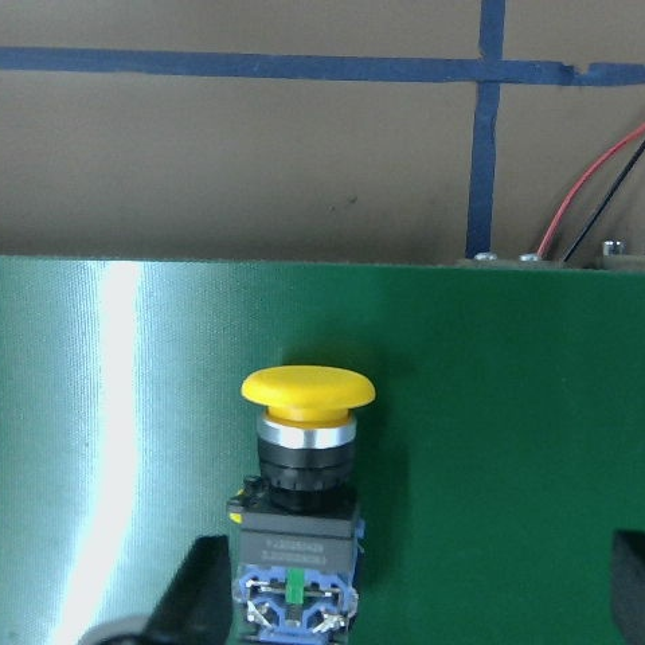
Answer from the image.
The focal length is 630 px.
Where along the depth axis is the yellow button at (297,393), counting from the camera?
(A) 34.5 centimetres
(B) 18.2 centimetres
(B) 18.2 centimetres
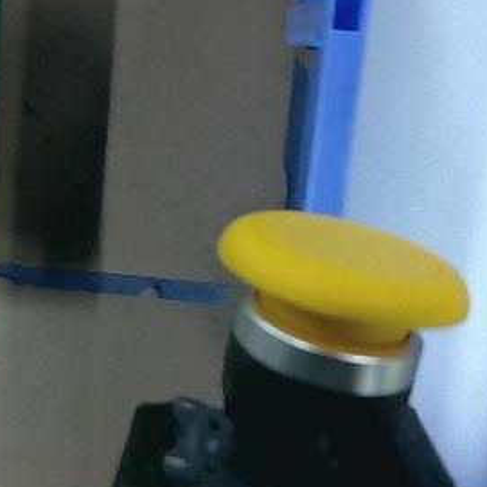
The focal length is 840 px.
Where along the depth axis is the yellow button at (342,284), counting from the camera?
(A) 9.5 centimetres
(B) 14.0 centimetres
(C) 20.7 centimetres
(B) 14.0 centimetres
